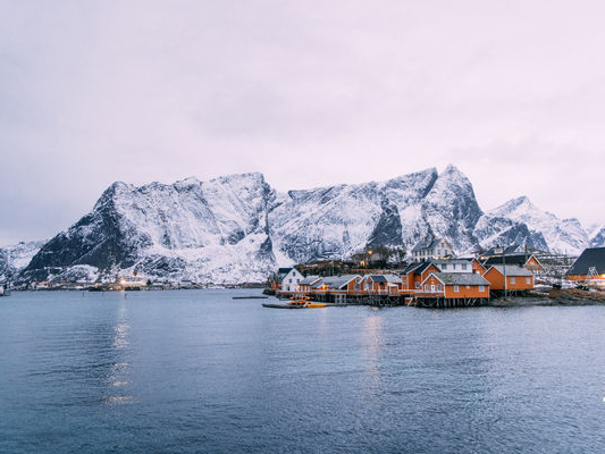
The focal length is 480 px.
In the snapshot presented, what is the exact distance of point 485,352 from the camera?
1651 inches

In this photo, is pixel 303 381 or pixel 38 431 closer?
pixel 38 431

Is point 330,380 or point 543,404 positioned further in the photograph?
point 330,380

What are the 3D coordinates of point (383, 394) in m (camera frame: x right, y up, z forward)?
(4.68, -9.76, 28.13)

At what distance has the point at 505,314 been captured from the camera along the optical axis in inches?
3047

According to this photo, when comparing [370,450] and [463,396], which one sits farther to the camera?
[463,396]

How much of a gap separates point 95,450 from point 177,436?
3.35 meters

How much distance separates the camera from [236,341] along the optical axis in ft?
171

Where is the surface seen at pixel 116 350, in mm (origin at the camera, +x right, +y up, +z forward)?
(-18055, -12003, 46701)

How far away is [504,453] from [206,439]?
12404 millimetres

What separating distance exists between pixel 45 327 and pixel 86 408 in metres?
52.4

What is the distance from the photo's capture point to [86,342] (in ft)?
175

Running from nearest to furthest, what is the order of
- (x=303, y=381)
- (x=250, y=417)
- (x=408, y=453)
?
1. (x=408, y=453)
2. (x=250, y=417)
3. (x=303, y=381)

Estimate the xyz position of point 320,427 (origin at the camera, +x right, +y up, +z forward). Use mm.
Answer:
(848, -9406, 22639)

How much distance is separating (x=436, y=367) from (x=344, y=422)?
578 inches

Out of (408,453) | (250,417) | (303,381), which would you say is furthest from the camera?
(303,381)

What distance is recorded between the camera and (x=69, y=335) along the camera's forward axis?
5977 centimetres

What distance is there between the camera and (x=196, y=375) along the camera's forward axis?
3375cm

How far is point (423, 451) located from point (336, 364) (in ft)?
57.8

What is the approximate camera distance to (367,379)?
31.9 metres

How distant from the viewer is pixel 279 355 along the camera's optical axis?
41.8 metres

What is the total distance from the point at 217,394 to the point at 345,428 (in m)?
9.12

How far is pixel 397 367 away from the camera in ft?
118
